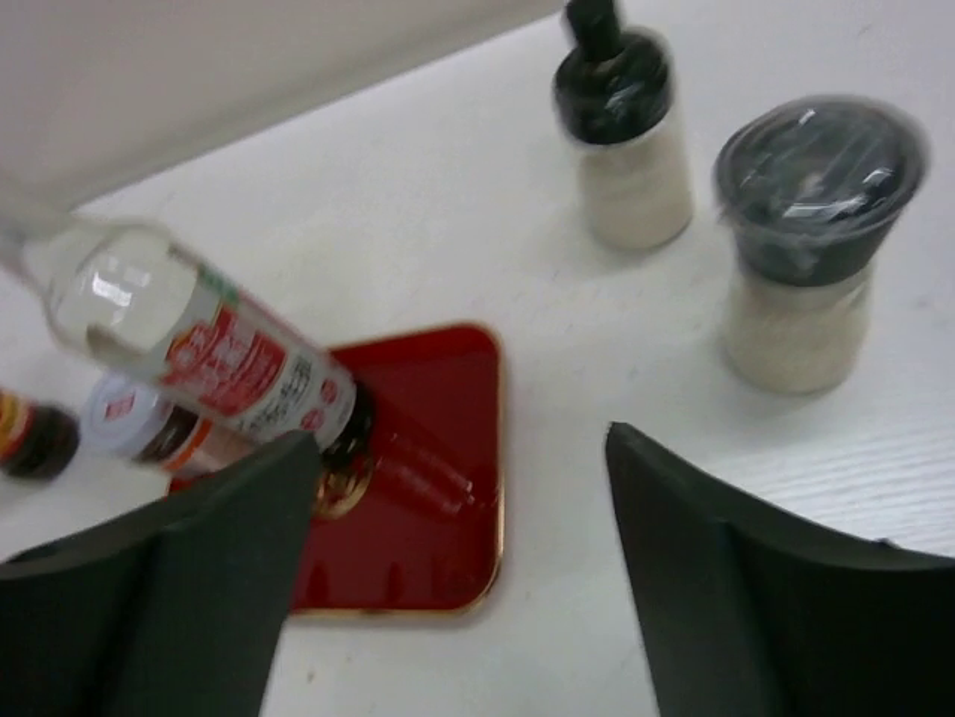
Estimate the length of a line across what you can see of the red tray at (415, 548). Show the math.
True span ≈ 16.4 cm
Edge pixels: (398, 336), (398, 613)
Apparent span = 613 - 336 = 277 px
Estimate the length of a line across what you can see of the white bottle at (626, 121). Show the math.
True span ≈ 5.5 cm
Edge pixels: (567, 131), (678, 114)
Apparent span = √((678 - 567)² + (131 - 114)²) = 112 px
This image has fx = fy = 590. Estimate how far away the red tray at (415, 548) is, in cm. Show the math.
Depth = focal length · true span / apparent span = 590 · 16.4 / 277 = 34.9 cm
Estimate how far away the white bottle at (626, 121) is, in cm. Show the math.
Depth = focal length · true span / apparent span = 590 · 5.5 / 112 = 29.0 cm
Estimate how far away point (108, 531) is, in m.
0.084
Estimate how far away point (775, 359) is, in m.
0.268
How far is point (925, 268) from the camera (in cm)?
29.5
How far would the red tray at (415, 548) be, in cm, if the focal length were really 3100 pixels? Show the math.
Depth = focal length · true span / apparent span = 3100 · 16.4 / 277 = 183.5 cm
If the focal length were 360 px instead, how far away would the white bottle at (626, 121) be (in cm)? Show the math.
Depth = focal length · true span / apparent span = 360 · 5.5 / 112 = 17.7 cm
